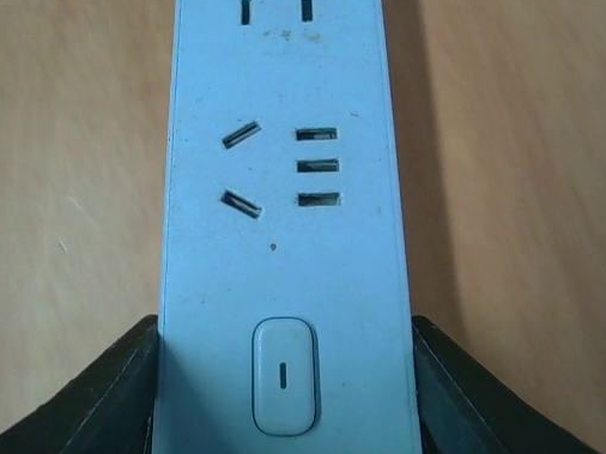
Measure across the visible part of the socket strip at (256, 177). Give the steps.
True size ~ 4.4 cm
Endpoints: (167, 177), (398, 177)
Apparent size = 398 - 167 = 231 px
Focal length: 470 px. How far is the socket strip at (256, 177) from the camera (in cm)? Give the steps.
Depth = focal length * true size / apparent size = 470 * 4.4 / 231 = 9.0 cm
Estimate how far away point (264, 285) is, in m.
0.083
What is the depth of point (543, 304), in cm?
10.4
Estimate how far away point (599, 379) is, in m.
0.099
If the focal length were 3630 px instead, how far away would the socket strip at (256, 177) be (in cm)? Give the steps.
Depth = focal length * true size / apparent size = 3630 * 4.4 / 231 = 69.1 cm
